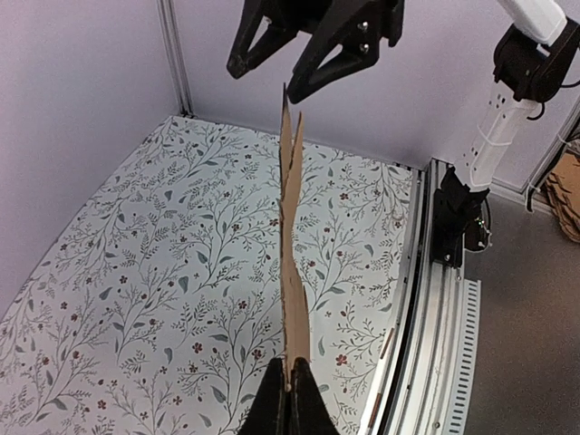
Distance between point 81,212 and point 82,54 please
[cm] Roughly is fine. 36 cm.
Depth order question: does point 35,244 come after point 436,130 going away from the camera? No.
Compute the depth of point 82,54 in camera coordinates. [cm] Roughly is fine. 50 cm.
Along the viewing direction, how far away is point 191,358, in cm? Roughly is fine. 44 cm.
